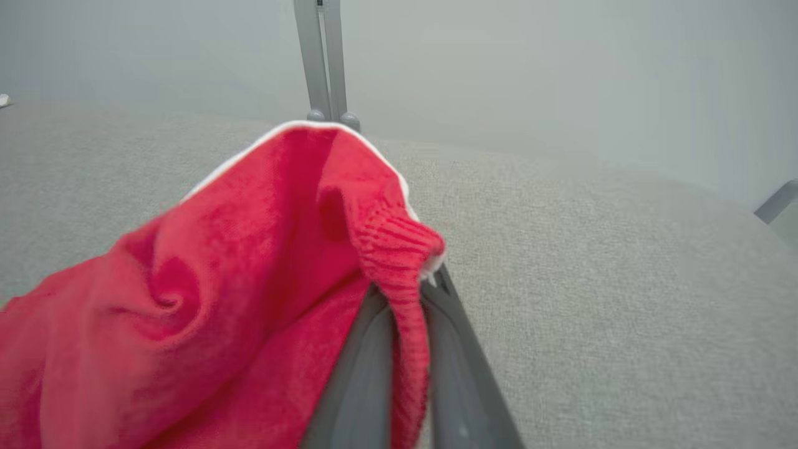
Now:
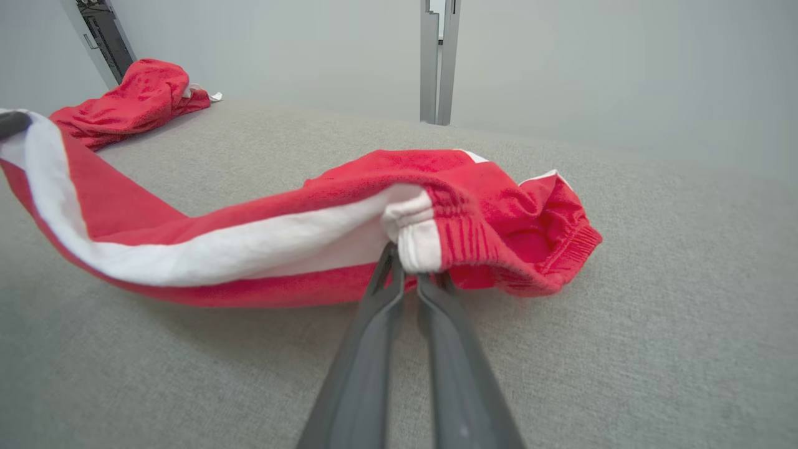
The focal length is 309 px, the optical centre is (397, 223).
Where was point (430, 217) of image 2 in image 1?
moved
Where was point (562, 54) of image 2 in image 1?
[462, 35]
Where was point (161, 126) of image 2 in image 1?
out of view
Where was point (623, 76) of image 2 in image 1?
[528, 62]
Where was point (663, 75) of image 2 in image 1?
[568, 61]
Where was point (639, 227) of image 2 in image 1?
[544, 300]
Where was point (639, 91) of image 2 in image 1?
[544, 79]
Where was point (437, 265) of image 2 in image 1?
moved
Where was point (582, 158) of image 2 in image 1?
[479, 181]
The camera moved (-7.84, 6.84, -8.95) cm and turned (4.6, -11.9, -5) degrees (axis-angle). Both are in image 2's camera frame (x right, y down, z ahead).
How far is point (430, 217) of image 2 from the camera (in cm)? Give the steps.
In image 1: it moved, so can't triangulate
Depth by eye ~ 9.3 cm
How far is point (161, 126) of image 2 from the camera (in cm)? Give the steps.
In image 1: out of view, so can't triangulate
Depth by eye ~ 44.7 cm
